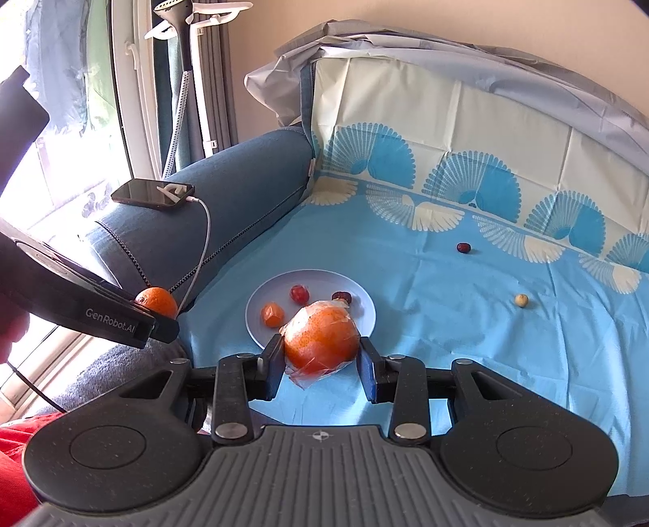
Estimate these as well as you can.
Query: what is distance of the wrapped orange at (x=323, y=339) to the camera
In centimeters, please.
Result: Maybe 12.4 centimeters.
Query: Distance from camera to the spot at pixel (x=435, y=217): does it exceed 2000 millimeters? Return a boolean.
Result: False
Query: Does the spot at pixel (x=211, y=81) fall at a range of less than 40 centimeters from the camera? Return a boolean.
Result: False
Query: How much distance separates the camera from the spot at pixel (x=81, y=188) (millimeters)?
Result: Around 1539 millimeters.
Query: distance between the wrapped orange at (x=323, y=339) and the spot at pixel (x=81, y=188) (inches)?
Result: About 88.9 inches.
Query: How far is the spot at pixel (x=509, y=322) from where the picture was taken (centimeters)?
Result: Maybe 45.7 centimeters.
